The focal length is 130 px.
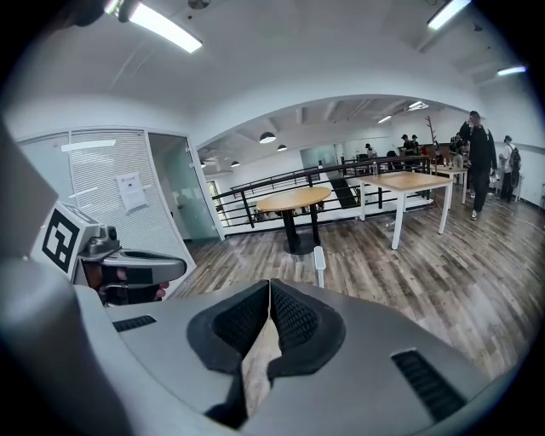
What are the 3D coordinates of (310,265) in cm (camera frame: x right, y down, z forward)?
(46.2, 58.2, 142.2)

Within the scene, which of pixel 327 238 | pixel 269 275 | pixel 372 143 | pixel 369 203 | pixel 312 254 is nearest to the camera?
pixel 269 275

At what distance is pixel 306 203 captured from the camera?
1.216m

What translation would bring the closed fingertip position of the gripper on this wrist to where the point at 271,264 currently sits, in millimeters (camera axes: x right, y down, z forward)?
(9, 584, 1517)

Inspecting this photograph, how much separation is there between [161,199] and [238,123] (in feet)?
5.892

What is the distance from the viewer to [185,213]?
2687 millimetres

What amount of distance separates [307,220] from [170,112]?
3.288 m

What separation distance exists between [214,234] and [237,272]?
143.4 cm

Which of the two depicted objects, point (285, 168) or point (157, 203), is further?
point (285, 168)

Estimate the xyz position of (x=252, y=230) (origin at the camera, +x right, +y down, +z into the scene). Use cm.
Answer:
(-39.1, 30.6, 267.6)

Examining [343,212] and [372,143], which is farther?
[372,143]

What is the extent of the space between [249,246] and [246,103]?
254.6cm

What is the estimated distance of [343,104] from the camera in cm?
380.8

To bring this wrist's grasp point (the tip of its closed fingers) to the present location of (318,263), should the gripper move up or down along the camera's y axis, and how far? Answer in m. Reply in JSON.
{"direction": "down", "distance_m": 0.093}

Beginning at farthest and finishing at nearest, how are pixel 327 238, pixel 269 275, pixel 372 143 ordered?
pixel 372 143 > pixel 327 238 > pixel 269 275

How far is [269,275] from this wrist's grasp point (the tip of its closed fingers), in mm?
1485

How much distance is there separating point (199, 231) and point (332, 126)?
7.579 m

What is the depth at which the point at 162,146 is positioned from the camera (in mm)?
1813

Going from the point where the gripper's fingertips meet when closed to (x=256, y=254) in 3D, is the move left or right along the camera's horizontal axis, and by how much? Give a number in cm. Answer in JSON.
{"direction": "left", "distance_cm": 21.3}

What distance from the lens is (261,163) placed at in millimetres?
6979

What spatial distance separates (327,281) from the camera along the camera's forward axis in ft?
3.748

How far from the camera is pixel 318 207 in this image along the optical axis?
3.064 m

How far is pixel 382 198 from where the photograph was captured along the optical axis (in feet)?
6.721

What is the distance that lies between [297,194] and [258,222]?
56.14 inches

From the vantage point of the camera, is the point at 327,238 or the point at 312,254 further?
the point at 327,238

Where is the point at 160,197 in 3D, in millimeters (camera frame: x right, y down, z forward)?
(-1598, -258, 1517)

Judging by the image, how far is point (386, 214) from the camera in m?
1.884
